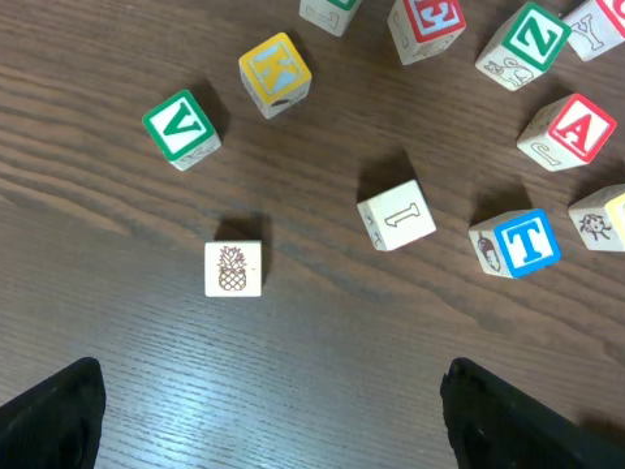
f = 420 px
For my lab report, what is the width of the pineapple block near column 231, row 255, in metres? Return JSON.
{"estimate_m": 0.030}

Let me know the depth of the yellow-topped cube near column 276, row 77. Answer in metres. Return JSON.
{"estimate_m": 0.228}

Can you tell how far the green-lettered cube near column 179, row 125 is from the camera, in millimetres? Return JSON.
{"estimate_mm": 228}

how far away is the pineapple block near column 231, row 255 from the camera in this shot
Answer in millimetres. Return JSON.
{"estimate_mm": 228}

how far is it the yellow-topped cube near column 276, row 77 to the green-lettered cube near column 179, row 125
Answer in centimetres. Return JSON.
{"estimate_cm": 5.9}

